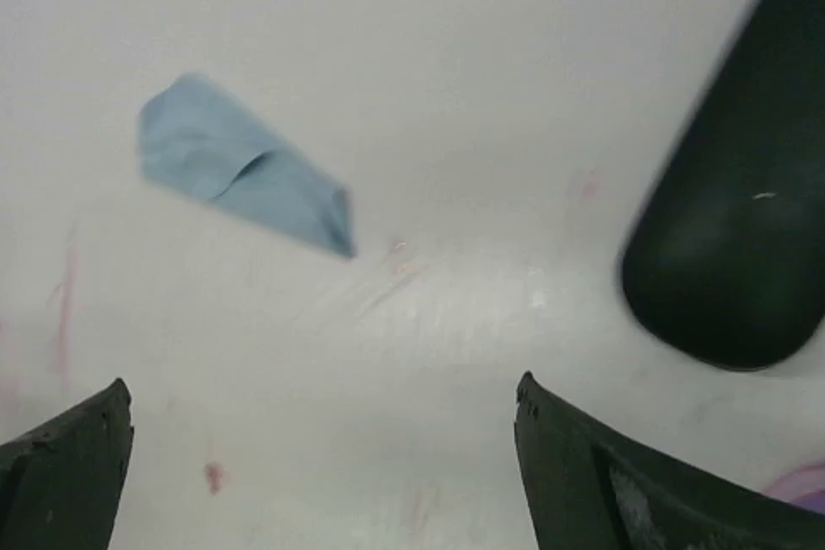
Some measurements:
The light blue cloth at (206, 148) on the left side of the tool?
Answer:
Yes
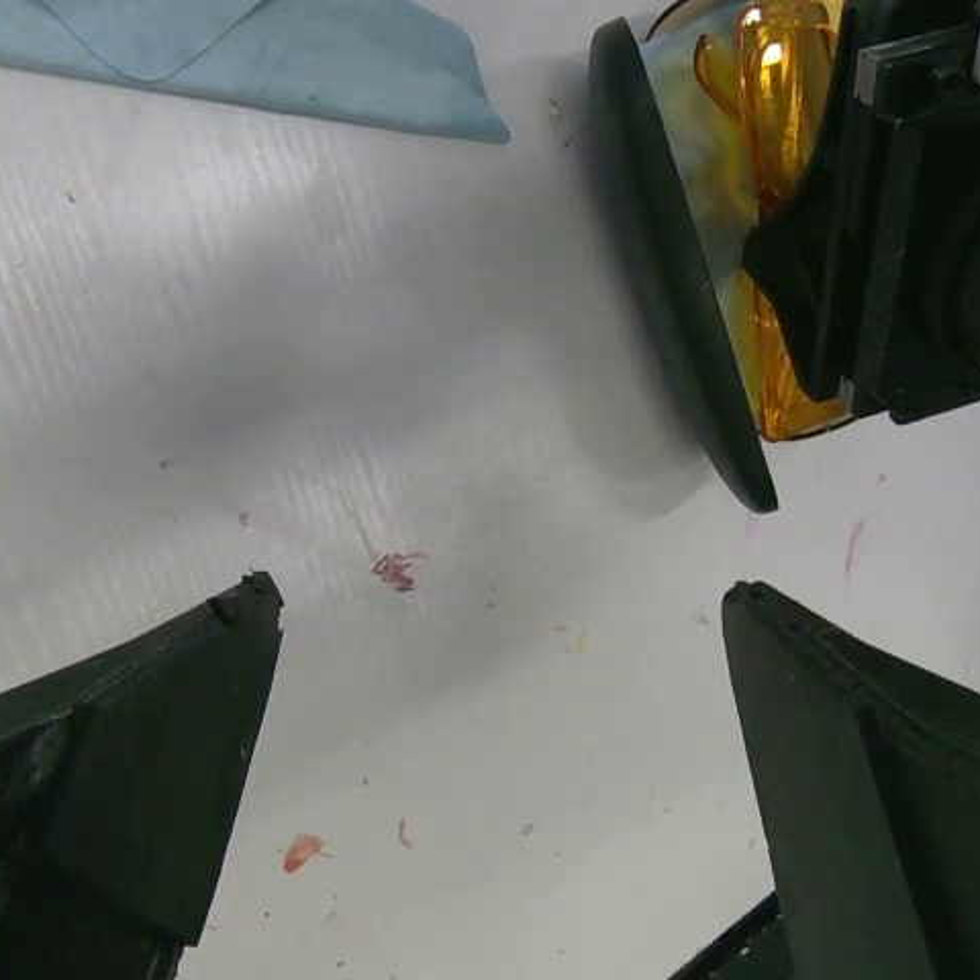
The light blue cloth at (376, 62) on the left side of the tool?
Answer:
Yes
